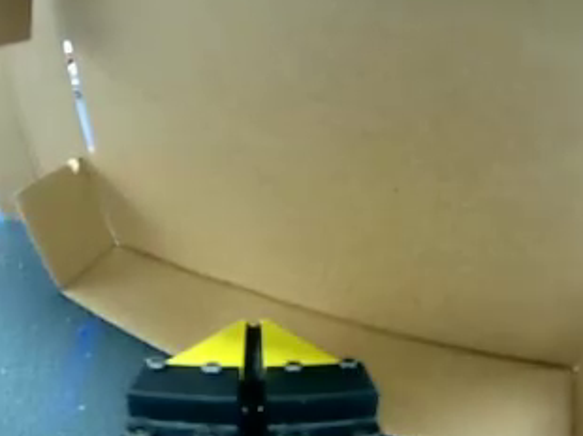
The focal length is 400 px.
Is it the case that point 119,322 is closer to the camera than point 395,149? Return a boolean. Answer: false
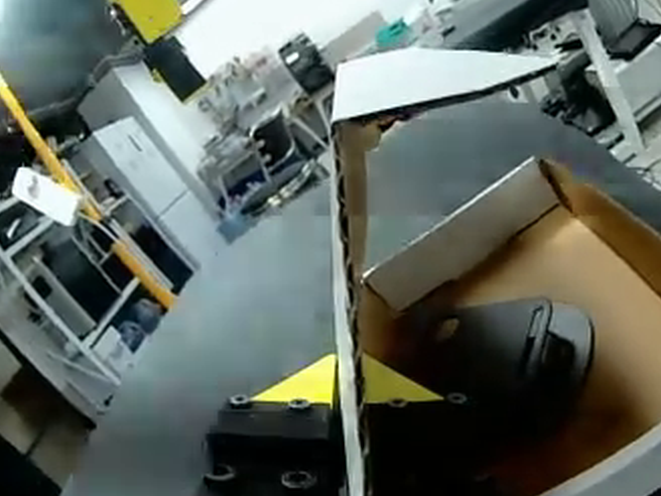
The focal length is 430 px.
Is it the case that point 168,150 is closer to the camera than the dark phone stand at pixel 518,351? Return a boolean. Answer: false
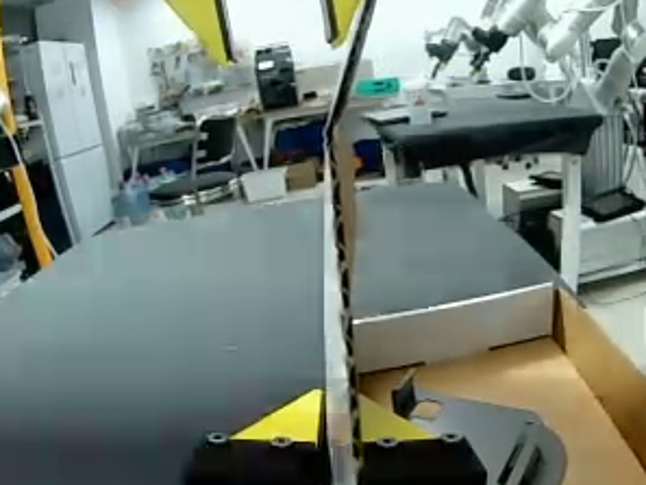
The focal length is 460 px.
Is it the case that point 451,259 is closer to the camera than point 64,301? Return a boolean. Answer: true
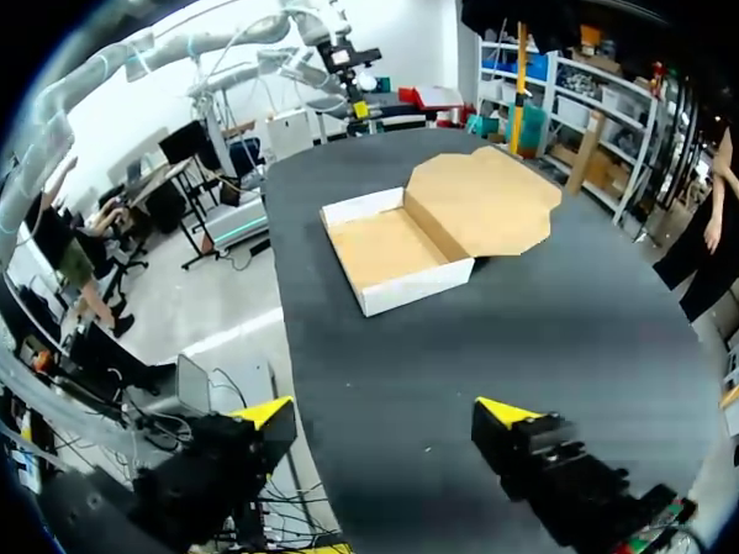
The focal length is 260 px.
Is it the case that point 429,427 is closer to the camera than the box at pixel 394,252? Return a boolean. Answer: true
